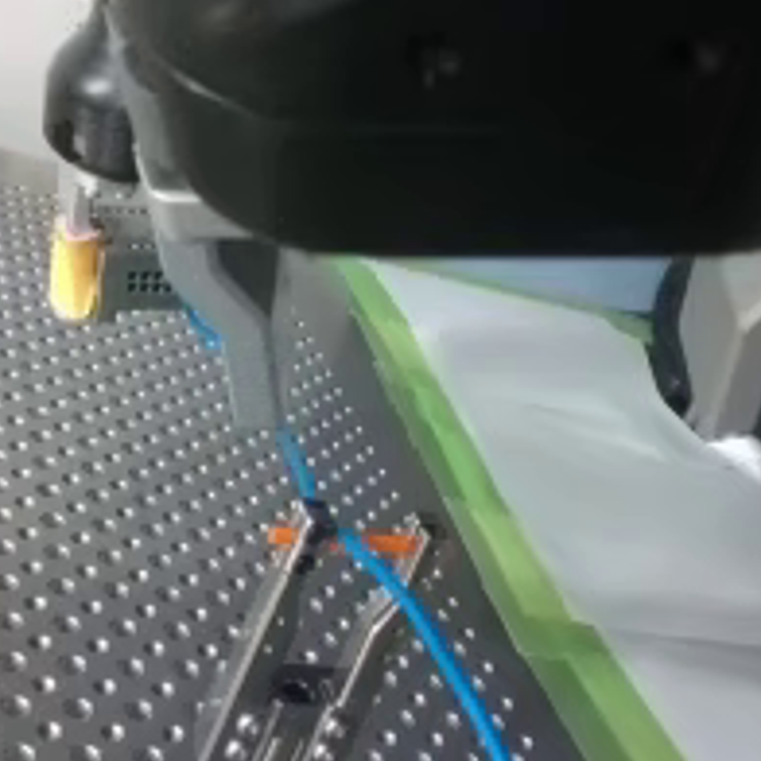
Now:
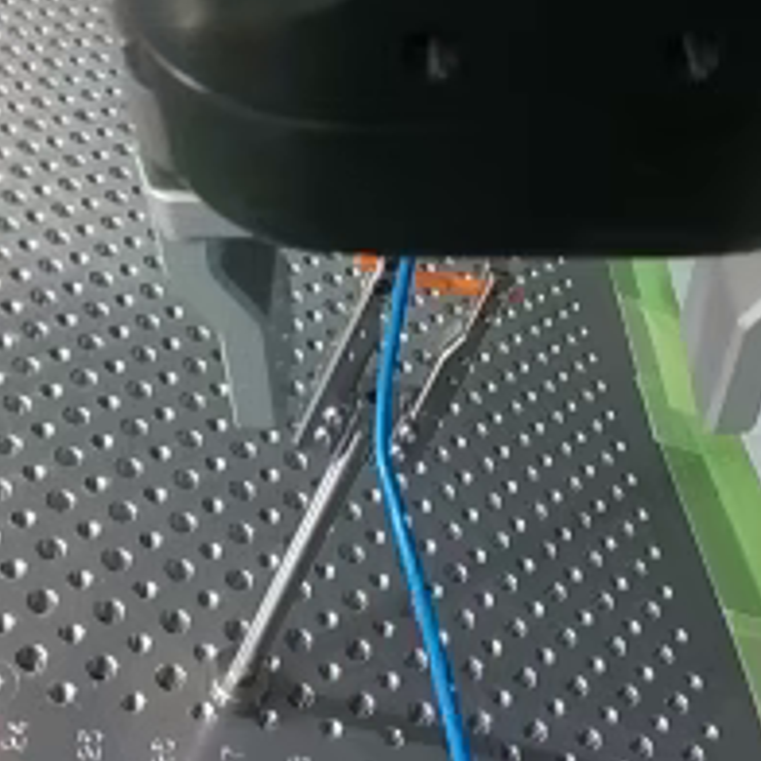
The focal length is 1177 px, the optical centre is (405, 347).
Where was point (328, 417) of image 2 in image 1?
[242, 727]
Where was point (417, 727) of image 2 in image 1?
out of view
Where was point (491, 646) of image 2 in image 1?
out of view
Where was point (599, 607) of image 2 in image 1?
out of view
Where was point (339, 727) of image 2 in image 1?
out of view
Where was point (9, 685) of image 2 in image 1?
out of view
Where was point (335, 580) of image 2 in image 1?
out of view
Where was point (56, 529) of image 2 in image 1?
out of view
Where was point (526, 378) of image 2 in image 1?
hidden
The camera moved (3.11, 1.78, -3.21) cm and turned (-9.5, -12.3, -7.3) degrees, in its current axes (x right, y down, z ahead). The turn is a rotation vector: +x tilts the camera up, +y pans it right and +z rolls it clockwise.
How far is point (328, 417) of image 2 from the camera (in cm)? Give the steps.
Match in image 1: (242, 727)
Lens distortion: small
Corrected for the turn = (242, 727) rotated by (9.5, 12.3, 7.3) degrees = (464, 511)
Parallax in x = 464 - 328 = 136 px
Pixels from centre = 464 - 405 = 59 px
Depth = (focal length * move right - pixels from centre * move ahead) / parallax = (1177 * 3.11 - 59 * (-3.21)) / 136 = (3660.47 - (-189.39)) / 136 = 3849.86 / 136 = 28.3 cm
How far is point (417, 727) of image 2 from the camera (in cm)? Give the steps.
Match in image 1: out of view, so can't triangulate
Depth by eye ~ 36.8 cm
